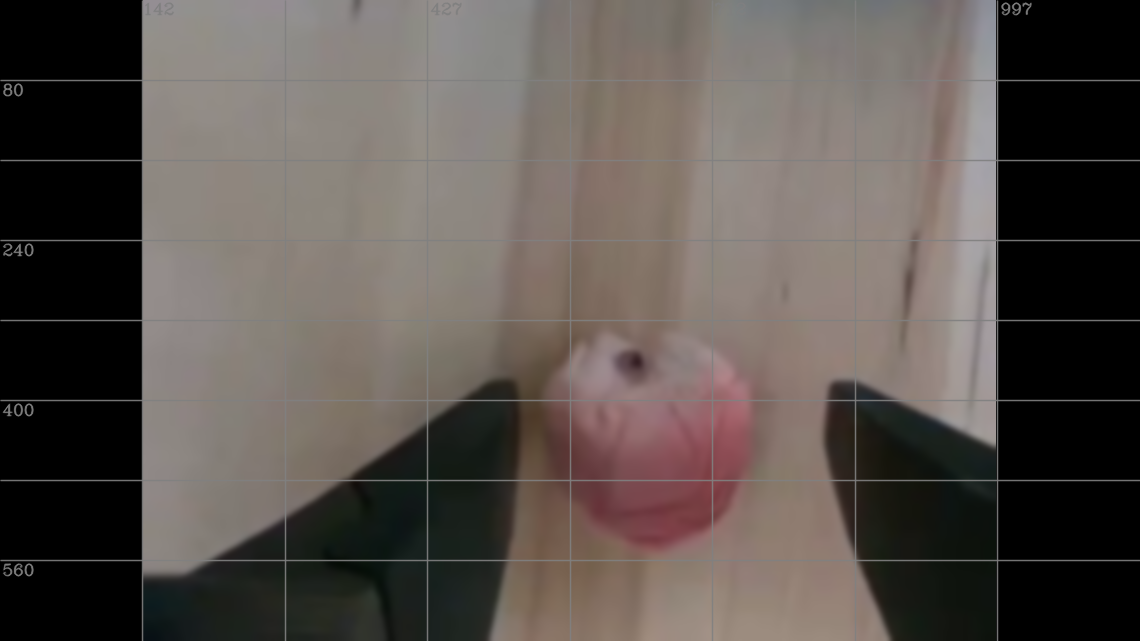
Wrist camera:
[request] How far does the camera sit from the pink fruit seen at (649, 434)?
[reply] 3.6 inches
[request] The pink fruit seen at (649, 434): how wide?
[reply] 1.0 inches
